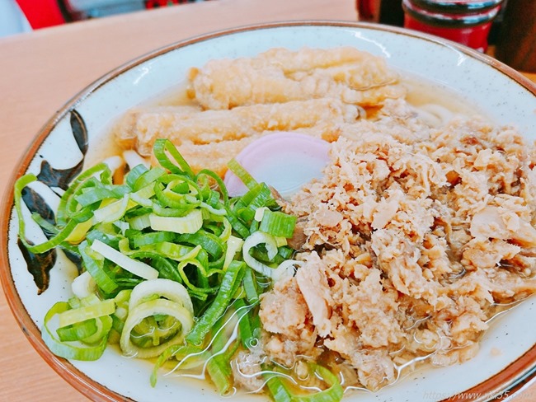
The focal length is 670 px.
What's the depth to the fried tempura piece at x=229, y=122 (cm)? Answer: Looks like 25.8 cm.
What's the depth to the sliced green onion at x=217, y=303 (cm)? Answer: Looks like 19.8 cm.
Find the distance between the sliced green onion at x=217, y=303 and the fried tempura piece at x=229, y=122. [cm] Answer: 8.6 cm
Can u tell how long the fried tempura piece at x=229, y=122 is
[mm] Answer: Best guess, 94 mm.
